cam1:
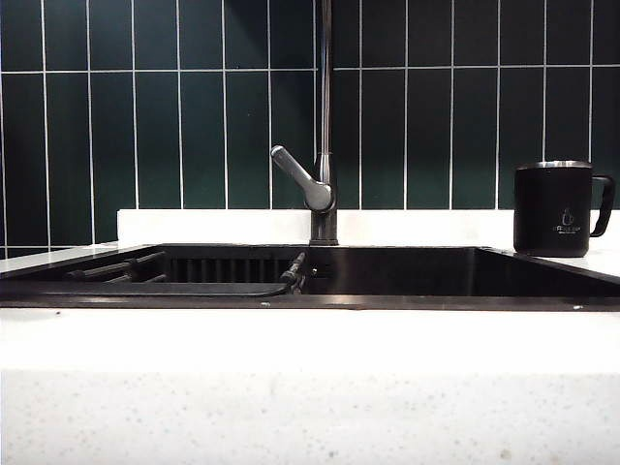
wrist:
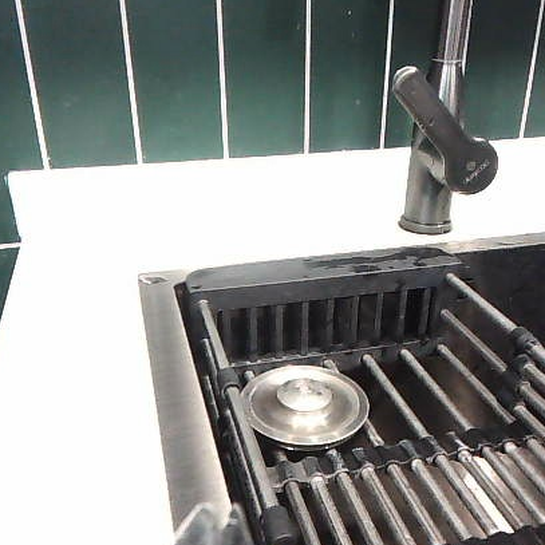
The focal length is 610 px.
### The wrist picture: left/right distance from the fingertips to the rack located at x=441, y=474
Something like 10.7 cm right.

